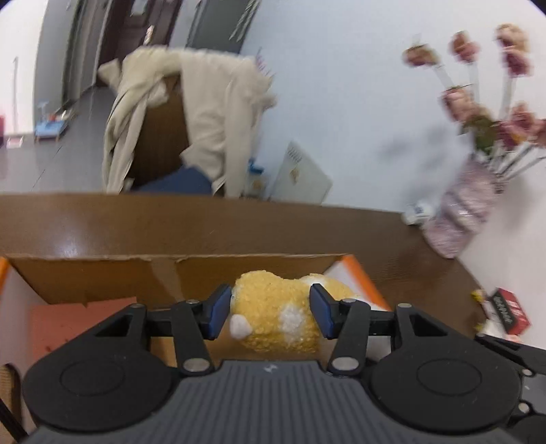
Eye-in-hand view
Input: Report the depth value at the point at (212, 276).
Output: 21.3 centimeters.
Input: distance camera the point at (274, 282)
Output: 14.8 centimeters.
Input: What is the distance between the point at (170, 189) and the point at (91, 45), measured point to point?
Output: 378.7 centimeters.
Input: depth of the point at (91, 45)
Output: 224.2 centimeters.
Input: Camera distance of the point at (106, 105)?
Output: 250.4 centimeters.
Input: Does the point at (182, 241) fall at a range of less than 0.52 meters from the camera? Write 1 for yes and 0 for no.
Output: 1
